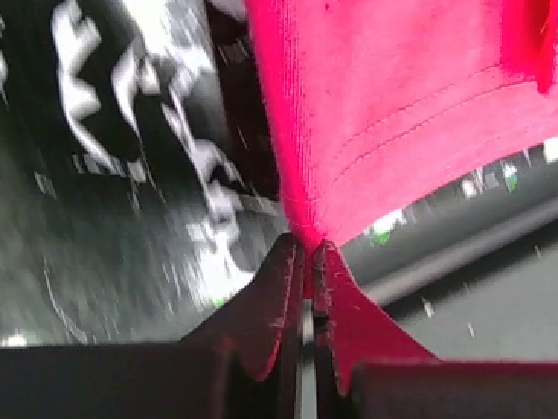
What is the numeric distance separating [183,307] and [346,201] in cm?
5.2

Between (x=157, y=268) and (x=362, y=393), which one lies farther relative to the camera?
(x=157, y=268)

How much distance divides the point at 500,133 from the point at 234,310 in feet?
0.375

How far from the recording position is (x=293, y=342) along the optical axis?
91 millimetres

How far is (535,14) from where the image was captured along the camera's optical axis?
0.516 ft

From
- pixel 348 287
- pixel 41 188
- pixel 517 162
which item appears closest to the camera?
pixel 348 287

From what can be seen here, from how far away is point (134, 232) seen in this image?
145 mm

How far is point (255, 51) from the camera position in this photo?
0.421ft

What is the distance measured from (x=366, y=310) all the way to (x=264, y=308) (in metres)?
0.017

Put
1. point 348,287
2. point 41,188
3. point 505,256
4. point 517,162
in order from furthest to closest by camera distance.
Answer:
point 505,256, point 517,162, point 41,188, point 348,287

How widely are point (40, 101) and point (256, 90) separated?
0.047 m

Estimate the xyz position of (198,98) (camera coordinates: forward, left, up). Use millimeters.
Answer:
(135, 18, 25)

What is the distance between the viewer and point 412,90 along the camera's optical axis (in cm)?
15.3

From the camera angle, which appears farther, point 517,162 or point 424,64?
point 517,162

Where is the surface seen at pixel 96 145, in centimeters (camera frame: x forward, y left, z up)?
(13.1, 3.9, 1.4)

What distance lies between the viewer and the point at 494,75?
0.535ft

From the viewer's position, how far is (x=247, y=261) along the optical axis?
0.164 meters

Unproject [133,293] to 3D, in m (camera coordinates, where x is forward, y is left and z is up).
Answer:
(0.154, 0.037, -0.021)

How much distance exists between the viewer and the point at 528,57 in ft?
0.536

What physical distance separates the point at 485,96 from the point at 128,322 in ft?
0.379

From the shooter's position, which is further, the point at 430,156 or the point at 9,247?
the point at 430,156

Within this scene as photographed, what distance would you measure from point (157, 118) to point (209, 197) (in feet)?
0.083

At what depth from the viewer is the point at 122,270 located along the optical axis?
0.490 ft
